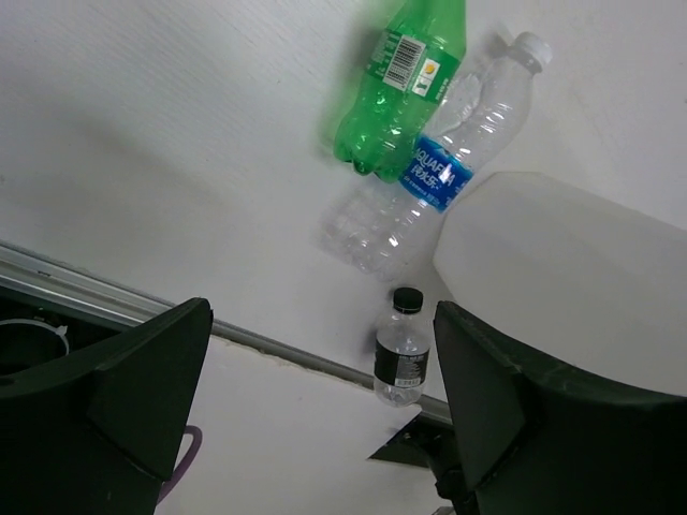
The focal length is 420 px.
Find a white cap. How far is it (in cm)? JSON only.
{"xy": [528, 42], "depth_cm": 31.2}
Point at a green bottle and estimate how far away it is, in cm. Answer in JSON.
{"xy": [415, 58], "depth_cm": 27.3}
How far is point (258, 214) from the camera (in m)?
0.362
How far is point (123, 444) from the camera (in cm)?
9.1
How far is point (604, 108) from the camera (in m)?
0.426
